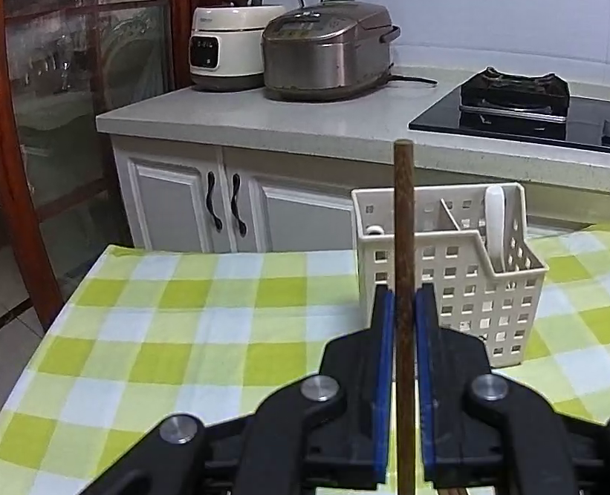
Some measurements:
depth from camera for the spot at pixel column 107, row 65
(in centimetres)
The estimated depth of the spot at pixel column 107, row 65 from the camera is 120.1 centimetres.
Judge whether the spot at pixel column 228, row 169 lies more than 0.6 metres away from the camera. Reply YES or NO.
YES
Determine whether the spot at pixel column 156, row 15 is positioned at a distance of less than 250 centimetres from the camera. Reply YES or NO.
YES
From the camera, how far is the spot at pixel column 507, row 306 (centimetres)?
In this image, the depth of the spot at pixel column 507, row 306 is roughly 34.0 centimetres.
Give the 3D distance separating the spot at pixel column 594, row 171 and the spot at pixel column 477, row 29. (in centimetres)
In the real scene, the spot at pixel column 594, row 171 and the spot at pixel column 477, row 29 are separated by 68.8 centimetres, point to point.
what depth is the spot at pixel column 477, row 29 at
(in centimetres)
From the lens, the spot at pixel column 477, row 29 is about 104.5 centimetres away.
